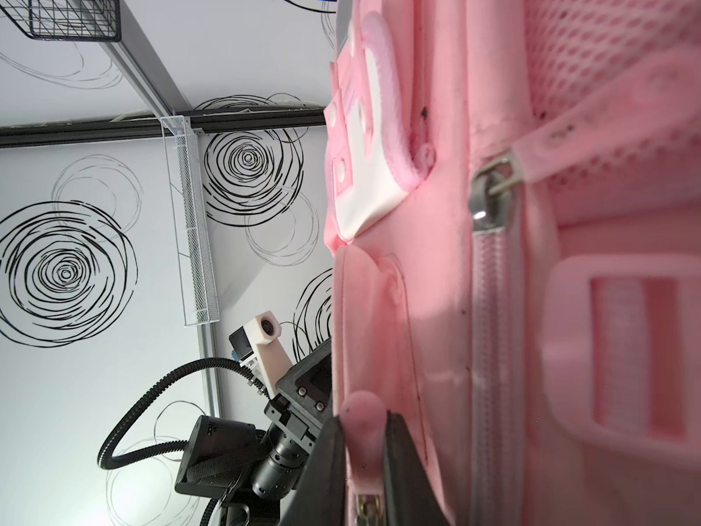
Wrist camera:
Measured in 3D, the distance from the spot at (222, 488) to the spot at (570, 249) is 384 mm.
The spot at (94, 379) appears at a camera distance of 684 mm.
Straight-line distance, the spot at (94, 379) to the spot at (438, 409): 870 mm.
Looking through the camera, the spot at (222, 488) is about 313 mm away.
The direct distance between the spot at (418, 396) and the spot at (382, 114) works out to 90 mm.
